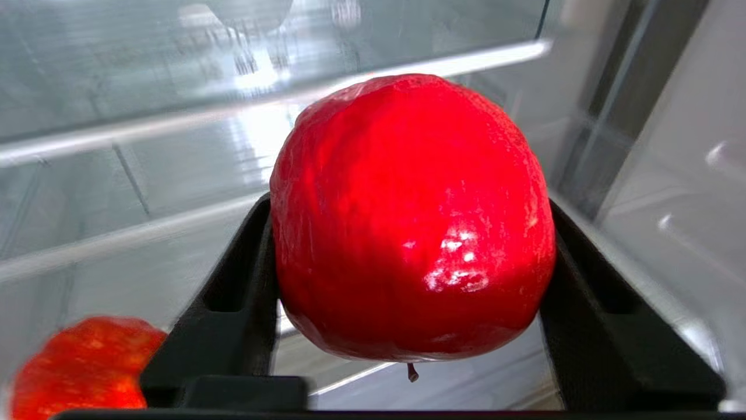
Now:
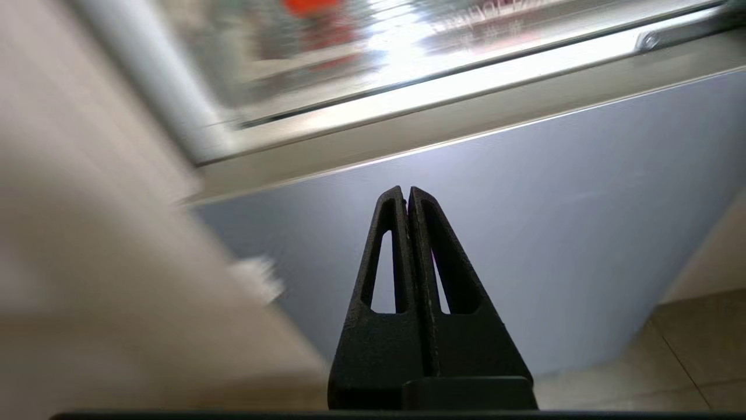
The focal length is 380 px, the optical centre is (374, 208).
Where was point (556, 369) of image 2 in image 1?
out of view
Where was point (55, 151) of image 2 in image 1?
out of view
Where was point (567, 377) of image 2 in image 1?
out of view
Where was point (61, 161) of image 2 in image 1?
out of view
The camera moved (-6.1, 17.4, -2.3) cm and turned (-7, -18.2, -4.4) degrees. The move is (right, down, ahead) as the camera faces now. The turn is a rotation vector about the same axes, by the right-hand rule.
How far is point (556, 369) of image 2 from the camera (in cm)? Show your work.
Match in image 1: out of view, so can't triangulate
Estimated depth ~ 85.8 cm
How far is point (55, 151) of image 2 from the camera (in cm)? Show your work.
Match in image 1: out of view, so can't triangulate
Estimated depth ~ 42.7 cm
